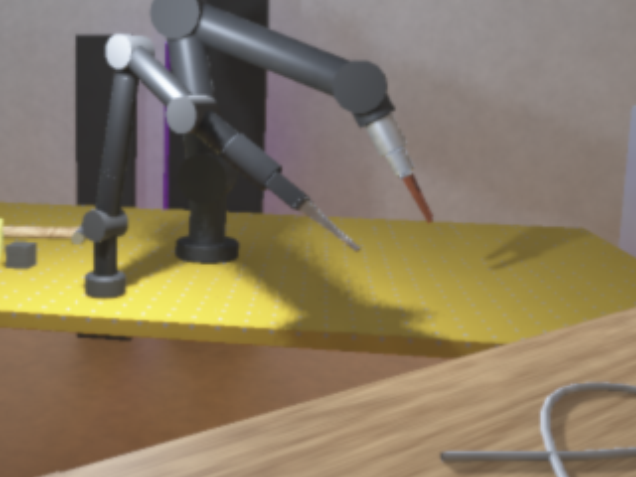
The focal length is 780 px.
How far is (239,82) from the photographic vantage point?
2.918 metres

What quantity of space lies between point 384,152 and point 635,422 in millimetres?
1094

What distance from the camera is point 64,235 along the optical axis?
1667 mm

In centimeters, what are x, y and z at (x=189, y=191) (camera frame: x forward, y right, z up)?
(150.2, -25.1, 9.1)

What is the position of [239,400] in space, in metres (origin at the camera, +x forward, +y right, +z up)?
(2.550, -0.259, -0.522)

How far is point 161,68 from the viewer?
111.4 centimetres

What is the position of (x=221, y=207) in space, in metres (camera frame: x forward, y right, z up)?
(1.537, -0.193, 0.062)

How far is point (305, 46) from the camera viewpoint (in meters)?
1.469

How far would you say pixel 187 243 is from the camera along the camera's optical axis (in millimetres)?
1533

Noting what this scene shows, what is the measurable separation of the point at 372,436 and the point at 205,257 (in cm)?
115.6

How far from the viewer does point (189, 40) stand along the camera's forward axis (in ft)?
4.804

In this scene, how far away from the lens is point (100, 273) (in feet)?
4.091

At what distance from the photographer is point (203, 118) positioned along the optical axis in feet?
3.449

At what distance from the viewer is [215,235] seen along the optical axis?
153.8 centimetres
